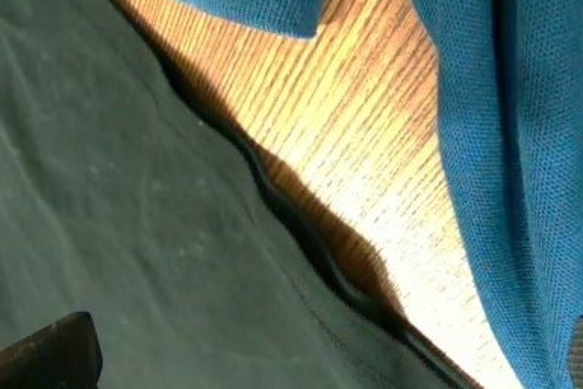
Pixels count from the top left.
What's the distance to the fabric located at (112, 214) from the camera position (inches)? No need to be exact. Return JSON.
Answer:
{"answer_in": 9}
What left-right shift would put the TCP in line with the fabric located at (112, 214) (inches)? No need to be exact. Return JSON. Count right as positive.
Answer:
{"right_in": -4}
